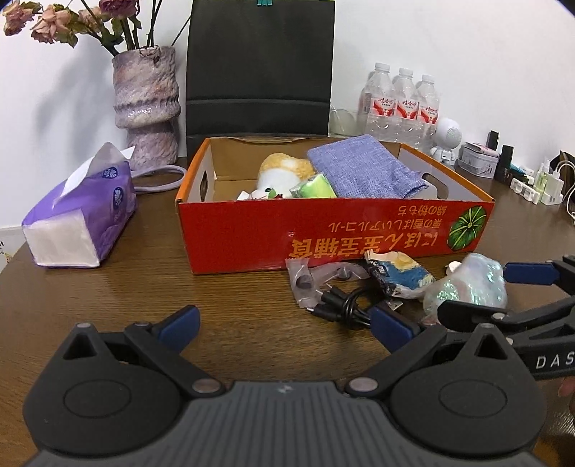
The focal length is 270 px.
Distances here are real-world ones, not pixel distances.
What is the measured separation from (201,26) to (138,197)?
1.008 ft

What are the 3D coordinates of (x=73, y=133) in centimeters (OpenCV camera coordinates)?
(-52.2, -26.8, 46.7)

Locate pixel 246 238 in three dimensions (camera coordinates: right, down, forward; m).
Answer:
(-0.031, -0.003, 0.213)

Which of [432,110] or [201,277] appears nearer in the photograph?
[201,277]

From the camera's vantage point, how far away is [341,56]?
1.555ft

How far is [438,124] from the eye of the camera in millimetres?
533

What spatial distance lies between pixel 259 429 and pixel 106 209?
0.874 ft

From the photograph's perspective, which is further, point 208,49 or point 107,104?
point 107,104

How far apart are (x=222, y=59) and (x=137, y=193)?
0.262 metres

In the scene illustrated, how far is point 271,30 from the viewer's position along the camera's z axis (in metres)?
0.352

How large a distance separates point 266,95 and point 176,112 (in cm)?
17.1

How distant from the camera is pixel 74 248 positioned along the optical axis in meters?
0.204

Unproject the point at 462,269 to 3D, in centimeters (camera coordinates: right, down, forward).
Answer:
(13.1, 2.0, 16.7)

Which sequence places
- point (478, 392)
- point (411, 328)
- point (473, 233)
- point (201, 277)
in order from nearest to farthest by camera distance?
point (478, 392) → point (411, 328) → point (201, 277) → point (473, 233)

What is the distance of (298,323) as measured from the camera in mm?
191

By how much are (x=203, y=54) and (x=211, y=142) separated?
17.0 centimetres

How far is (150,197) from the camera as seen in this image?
36.1 centimetres

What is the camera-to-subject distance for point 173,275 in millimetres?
227

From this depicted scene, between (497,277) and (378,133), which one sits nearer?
(497,277)

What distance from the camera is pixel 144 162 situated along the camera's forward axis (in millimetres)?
444

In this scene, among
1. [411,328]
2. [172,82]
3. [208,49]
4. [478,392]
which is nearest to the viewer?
[478,392]

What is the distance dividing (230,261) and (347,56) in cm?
52.2

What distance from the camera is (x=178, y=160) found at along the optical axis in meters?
0.510
